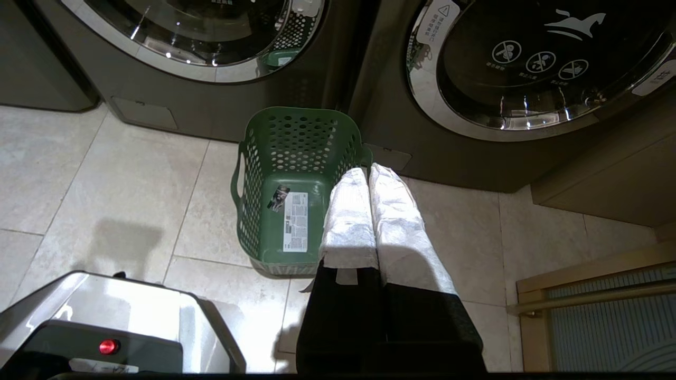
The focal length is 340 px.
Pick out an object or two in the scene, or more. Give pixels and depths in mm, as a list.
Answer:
- white sticker [296, 221]: 1050 mm

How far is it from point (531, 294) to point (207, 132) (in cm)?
110.8

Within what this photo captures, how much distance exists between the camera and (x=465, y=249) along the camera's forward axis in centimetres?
110.0

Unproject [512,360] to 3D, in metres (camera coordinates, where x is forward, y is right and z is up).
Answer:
(0.982, 0.513, -0.502)

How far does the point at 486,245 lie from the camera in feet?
3.67

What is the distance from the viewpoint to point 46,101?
1016mm

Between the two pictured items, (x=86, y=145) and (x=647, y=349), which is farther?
(x=86, y=145)

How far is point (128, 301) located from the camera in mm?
661

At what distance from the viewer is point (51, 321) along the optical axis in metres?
0.63

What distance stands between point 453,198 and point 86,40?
1.11 m

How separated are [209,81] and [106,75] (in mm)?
287

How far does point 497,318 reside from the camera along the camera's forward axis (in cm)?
102.5

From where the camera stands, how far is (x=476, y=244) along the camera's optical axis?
111.4 centimetres

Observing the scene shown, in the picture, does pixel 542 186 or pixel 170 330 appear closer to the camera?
pixel 170 330

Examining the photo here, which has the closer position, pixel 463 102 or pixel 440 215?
pixel 463 102

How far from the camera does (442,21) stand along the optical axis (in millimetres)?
611

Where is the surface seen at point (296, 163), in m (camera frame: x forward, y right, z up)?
(1.054, -0.127, 0.078)

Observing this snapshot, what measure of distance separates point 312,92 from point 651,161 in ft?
3.01
